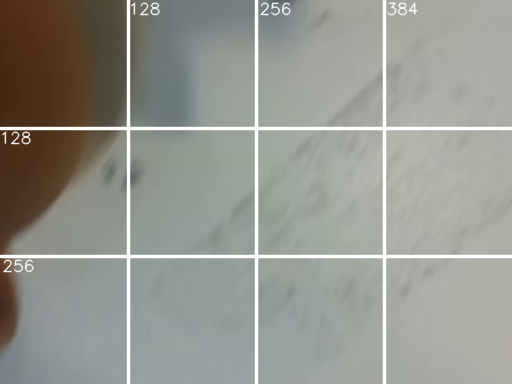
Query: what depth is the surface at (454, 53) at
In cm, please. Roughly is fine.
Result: 21 centimetres
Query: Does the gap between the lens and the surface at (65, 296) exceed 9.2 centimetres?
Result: Yes
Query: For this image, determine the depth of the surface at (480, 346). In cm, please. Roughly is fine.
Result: 23 centimetres
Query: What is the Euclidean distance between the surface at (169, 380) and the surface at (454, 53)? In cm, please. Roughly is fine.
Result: 12 centimetres
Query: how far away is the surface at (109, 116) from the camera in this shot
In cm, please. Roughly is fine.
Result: 20 centimetres
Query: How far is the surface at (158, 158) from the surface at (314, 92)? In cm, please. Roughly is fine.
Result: 4 centimetres
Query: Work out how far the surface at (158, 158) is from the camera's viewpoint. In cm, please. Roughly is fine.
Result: 20 centimetres
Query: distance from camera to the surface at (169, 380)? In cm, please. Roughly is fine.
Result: 22 centimetres
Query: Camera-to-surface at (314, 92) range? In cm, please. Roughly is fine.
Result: 20 centimetres
